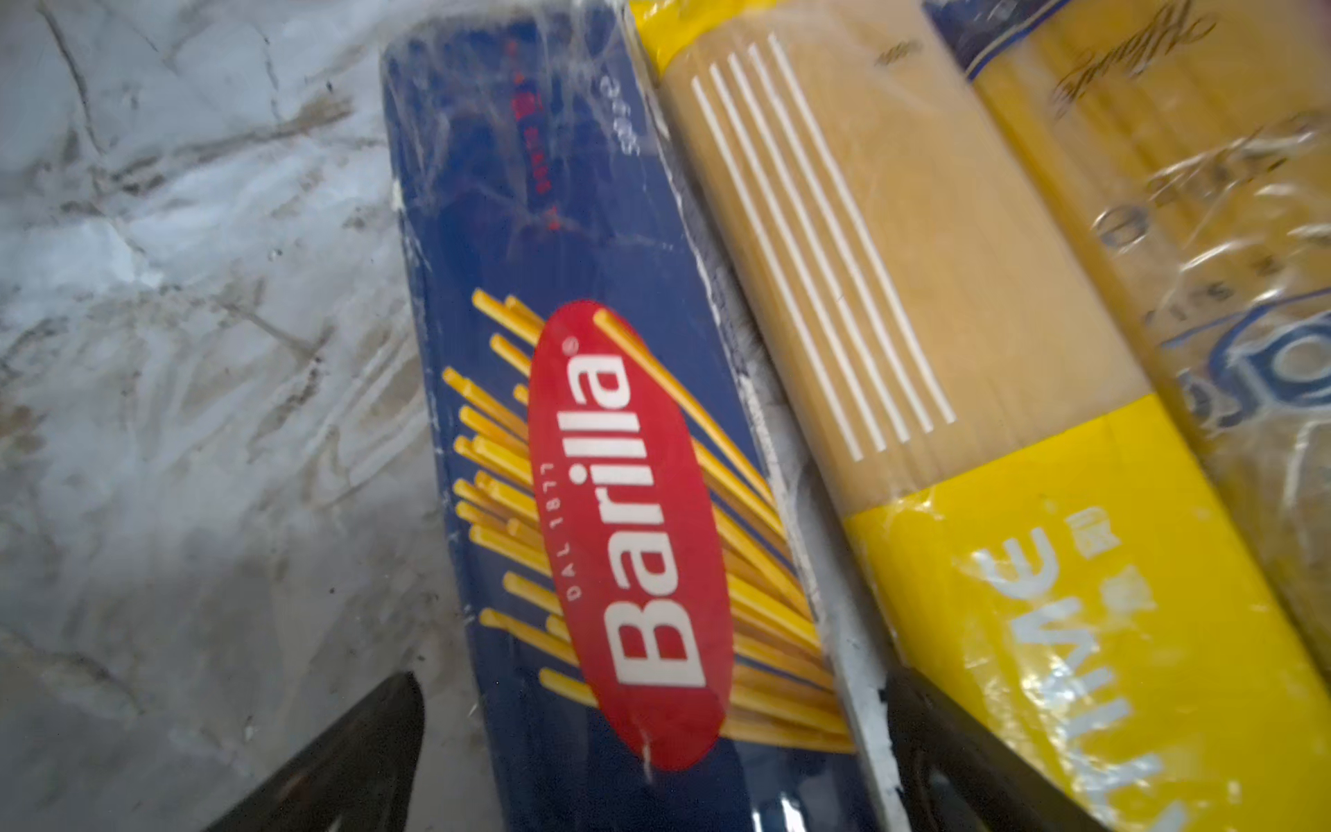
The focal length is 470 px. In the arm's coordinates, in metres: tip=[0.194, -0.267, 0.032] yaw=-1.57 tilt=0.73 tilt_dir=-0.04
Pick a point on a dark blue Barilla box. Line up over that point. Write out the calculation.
Dark blue Barilla box: pixel (619, 505)
Spot straight below the gripper: (653, 705)
Gap right in the picture ≈ -0.006 m
Gap up in the picture ≈ 0.036 m
Picture right, in the arm's axes = (cos(yaw), sin(yaw)) = (cos(-1.57), sin(-1.57)) = (0.001, -1.000)
Picture up, in the arm's axes = (-sin(yaw), cos(yaw)) = (1.000, 0.001)
Move = gap right * picture right + gap up * picture up = -0.006 * (0.001, -1.000) + 0.036 * (1.000, 0.001) = (0.036, 0.006) m
Target = tip + move = (0.194, -0.267) + (0.036, 0.006) = (0.230, -0.261) m
Distance to move = sqrt(0.036^2 + 0.006^2) = 0.036 m
Lined up before the move (within 0.02 m)? 0.036 >= 0.02, so no
